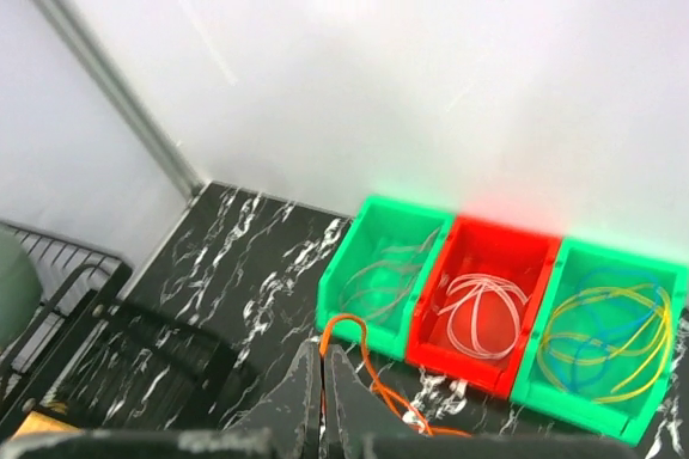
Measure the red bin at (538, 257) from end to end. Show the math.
Real span ≈ 18.4 cm
Edge pixels: (454, 377), (505, 226)
Apparent span = √((505 - 454)² + (377 - 226)²) = 159 px
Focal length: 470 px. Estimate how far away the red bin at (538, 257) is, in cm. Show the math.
Depth = focal length · real span / apparent span = 470 · 18.4 / 159 = 54.4 cm
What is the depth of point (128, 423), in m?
0.633
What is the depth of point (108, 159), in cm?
71.7
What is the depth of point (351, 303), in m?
0.624
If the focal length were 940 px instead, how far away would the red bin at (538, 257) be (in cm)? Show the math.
Depth = focal length · real span / apparent span = 940 · 18.4 / 159 = 108.8 cm
